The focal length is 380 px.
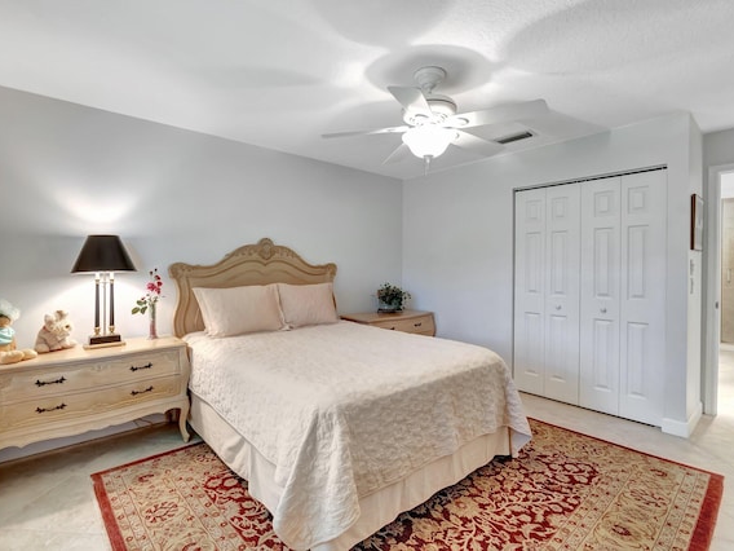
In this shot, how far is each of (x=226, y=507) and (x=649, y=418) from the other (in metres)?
3.15

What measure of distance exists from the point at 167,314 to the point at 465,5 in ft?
9.62

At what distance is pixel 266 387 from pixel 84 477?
4.59ft

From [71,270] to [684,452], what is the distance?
434cm

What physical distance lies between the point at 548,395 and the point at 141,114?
4.23 metres

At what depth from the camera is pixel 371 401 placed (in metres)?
1.75

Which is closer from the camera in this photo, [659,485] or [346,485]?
[346,485]

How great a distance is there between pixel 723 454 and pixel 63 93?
5.03 metres

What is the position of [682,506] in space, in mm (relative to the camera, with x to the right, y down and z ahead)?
(1658, 1211, 2034)

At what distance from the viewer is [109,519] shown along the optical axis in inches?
74.3

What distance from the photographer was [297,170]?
3874 mm

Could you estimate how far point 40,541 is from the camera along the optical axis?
1.73 meters

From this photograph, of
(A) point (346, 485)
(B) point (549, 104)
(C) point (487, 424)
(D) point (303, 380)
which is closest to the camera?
(A) point (346, 485)

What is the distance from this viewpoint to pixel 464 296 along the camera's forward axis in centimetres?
431

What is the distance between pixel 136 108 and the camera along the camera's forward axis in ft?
8.92

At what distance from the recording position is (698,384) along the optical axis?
320cm

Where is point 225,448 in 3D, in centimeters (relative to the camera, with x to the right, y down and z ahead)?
(-85, 103, 226)

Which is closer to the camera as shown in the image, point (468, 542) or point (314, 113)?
point (468, 542)

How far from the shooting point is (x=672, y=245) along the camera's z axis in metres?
2.91

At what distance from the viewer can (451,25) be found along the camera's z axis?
1773mm

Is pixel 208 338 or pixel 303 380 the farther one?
pixel 208 338

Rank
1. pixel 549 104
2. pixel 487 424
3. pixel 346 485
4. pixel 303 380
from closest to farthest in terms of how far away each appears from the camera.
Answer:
pixel 346 485
pixel 303 380
pixel 487 424
pixel 549 104

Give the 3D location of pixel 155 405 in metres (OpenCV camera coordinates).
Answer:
(-1.43, 0.88, 2.55)
